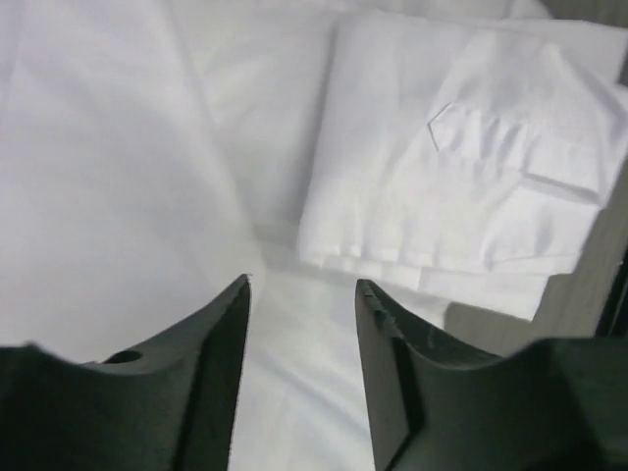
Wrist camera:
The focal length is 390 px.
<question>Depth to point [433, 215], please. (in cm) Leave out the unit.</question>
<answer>24.6</answer>
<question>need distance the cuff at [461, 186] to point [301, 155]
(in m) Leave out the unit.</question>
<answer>0.103</answer>
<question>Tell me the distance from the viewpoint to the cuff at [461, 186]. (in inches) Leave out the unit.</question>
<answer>9.6</answer>
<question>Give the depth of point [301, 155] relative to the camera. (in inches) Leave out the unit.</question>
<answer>9.0</answer>
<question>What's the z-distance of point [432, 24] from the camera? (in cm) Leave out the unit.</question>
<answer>22.5</answer>
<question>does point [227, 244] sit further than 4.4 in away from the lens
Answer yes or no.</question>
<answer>yes</answer>
